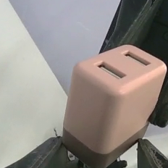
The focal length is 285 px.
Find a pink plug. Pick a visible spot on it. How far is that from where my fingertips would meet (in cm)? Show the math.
Where the fingertips would meet: pixel (100, 141), depth ≈ 15.0 cm
Pink plug: pixel (113, 104), depth ≈ 10.4 cm
Ahead = object depth - fingertip depth = 10.4 - 15.0 = -4.6 cm
Right of the fingertips ≈ 0.6 cm
Down from the fingertips ≈ -1.8 cm
Straight-line distance = √(ahead² + right² + down²) = √((-4.6)² + 0.6² + (-1.8)²) = 5.0 cm
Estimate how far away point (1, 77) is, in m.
0.54
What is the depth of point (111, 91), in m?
0.10
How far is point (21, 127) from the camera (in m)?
0.54
